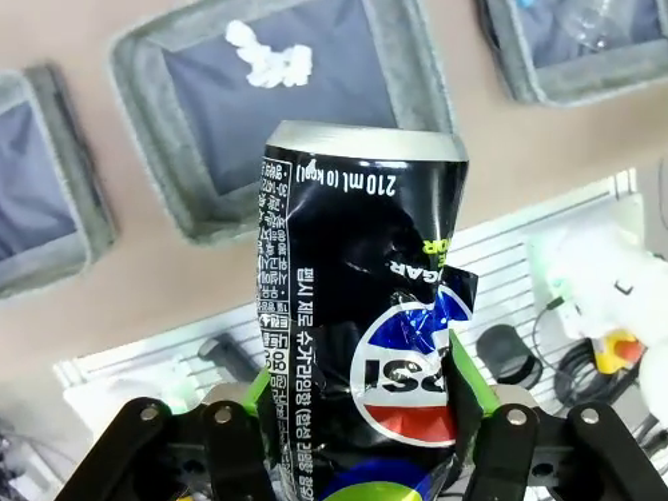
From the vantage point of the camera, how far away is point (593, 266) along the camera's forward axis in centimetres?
66.2

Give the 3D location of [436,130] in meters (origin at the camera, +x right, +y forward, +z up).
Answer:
(0.102, 0.467, 0.119)

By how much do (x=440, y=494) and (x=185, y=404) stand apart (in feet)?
2.38

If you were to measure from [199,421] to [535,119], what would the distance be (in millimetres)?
523

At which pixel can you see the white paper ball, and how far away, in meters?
[266,54], 0.438 meters

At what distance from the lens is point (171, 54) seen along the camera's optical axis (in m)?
0.44

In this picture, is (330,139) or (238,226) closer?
(330,139)

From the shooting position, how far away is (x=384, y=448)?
0.12 m

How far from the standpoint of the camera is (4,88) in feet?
1.35

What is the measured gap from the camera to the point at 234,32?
43.1 centimetres

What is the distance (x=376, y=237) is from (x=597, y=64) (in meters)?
0.54

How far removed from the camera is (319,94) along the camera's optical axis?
0.48 meters

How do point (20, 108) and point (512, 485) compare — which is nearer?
point (512, 485)

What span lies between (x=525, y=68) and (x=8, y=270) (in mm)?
629

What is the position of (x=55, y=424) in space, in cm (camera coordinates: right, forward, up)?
(-112.8, 166.0, -71.2)

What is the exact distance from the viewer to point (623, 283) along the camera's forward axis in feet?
1.97

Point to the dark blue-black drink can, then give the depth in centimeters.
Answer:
[360,352], 11.0 centimeters

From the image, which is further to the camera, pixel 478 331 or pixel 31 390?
pixel 31 390

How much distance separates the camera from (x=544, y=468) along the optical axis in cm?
10.1
